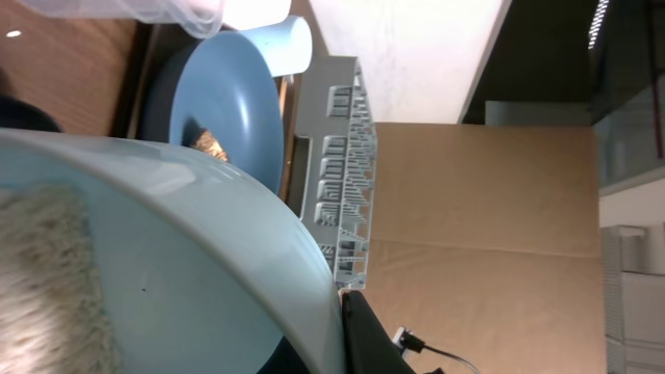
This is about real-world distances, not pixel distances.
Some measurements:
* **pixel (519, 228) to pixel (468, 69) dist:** 20.4 inches
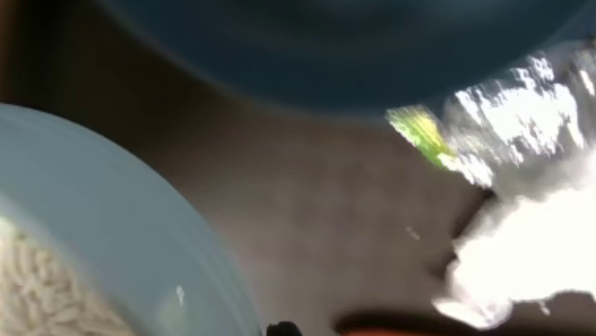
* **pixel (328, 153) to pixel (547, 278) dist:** 3.9 inches
